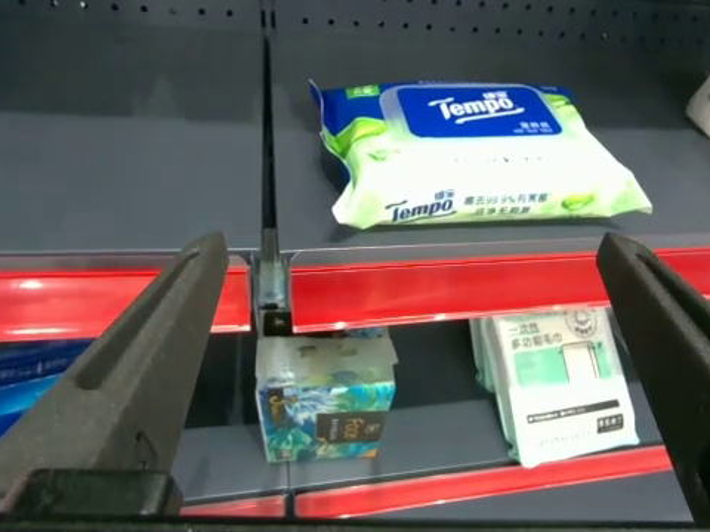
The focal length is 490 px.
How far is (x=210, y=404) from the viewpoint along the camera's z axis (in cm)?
64.4

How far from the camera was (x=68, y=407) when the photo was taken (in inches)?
2.93

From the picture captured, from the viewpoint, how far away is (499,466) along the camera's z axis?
63.3 cm

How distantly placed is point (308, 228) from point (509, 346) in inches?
16.87

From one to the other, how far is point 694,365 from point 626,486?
0.707 m

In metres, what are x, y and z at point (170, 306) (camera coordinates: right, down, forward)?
(-0.036, 0.008, 0.098)

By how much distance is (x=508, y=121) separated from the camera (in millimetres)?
296

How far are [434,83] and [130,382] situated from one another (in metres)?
0.300

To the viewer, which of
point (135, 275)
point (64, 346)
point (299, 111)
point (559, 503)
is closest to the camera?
point (135, 275)

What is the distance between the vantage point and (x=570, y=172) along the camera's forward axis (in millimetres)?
288

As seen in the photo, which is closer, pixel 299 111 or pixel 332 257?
pixel 332 257

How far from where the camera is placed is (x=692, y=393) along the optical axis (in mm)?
83

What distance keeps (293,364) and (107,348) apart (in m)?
0.378

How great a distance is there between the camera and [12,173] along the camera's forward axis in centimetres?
30.2

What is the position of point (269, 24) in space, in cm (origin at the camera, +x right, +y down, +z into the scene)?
(-7.9, -22.9, 46.3)

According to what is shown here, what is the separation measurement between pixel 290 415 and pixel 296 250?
27.4cm

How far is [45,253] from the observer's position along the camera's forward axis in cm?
25.9

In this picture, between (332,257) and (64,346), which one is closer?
(332,257)

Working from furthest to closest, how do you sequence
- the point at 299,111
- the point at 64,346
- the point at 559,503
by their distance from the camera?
the point at 559,503, the point at 64,346, the point at 299,111

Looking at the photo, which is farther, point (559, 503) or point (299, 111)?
point (559, 503)

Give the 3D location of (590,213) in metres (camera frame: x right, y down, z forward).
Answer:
(0.153, -0.034, 0.308)

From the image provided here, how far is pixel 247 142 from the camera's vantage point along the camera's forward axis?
0.346 meters

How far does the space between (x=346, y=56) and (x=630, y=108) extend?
0.861ft
